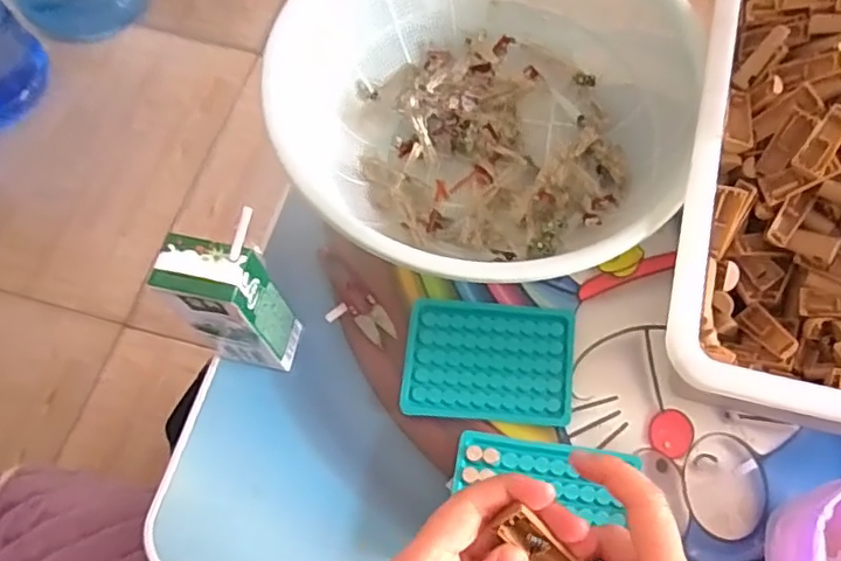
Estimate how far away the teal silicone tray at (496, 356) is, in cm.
52.0
